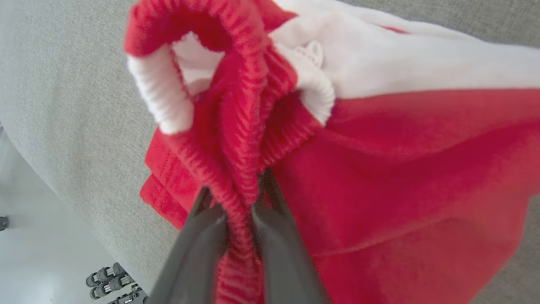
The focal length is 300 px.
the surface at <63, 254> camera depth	938mm
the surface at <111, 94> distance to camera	225mm
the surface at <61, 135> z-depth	269mm
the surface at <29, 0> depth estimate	291mm
